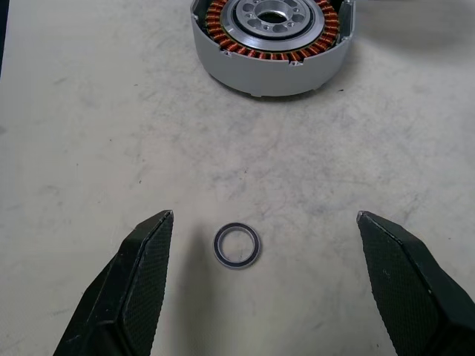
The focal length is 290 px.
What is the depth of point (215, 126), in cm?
14.9
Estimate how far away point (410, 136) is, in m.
0.148
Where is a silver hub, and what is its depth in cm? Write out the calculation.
Location: (264, 25)
Opposite edges: (223, 25), (323, 25)
Apparent span = 323 - 223 = 100 px
Actual span: about 5.2 cm
Depth = focal length * actual span / apparent span = 290 * 5.2 / 100 = 15.1 cm
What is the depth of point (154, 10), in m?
0.192
